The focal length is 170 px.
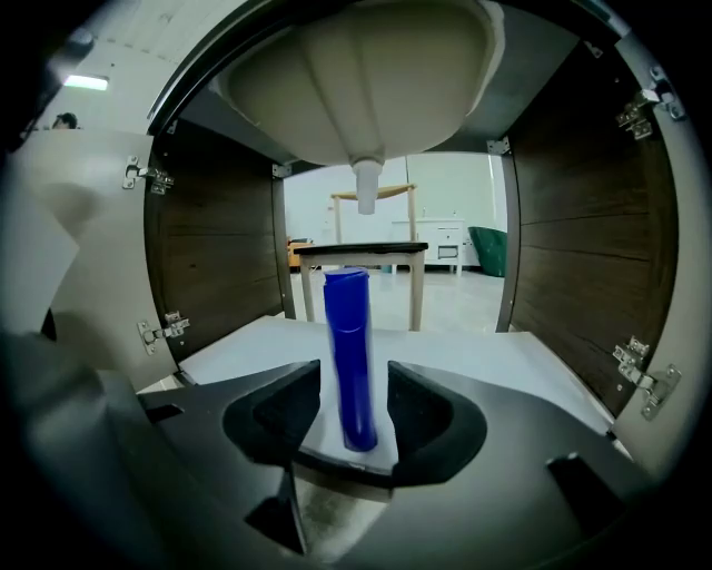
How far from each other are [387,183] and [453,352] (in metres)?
2.926

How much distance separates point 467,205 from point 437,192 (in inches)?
21.02

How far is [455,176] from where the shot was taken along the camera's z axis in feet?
7.286

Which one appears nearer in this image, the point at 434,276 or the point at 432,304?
the point at 432,304

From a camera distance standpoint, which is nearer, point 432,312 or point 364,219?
point 432,312

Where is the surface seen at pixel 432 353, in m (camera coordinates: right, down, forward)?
(0.140, 0.131, 0.279)

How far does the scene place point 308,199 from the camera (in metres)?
3.050

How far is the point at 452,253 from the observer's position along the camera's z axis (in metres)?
2.084

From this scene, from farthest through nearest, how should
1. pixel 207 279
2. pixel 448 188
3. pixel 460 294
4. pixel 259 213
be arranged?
pixel 448 188, pixel 460 294, pixel 259 213, pixel 207 279

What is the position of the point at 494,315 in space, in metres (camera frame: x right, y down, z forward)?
(0.905, 0.218, 0.905)

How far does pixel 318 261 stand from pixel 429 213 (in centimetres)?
261.4

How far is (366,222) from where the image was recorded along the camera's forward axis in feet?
9.201

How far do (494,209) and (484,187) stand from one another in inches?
15.61

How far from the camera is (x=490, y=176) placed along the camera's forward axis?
6.678 feet

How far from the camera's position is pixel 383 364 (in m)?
0.270

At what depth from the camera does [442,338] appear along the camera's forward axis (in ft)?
1.033

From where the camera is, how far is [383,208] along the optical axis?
8.765ft
